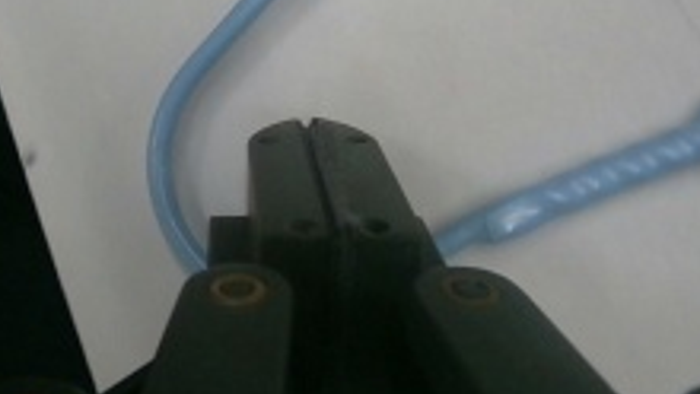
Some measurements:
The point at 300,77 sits 116 millimeters from the camera.
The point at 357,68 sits 115 millimeters from the camera.
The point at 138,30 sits 121 millimeters from the camera.
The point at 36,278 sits 188 millimeters from the camera.
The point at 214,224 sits 85 millimeters from the camera.
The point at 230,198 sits 115 millimeters from the camera.
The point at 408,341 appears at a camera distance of 70 millimeters.
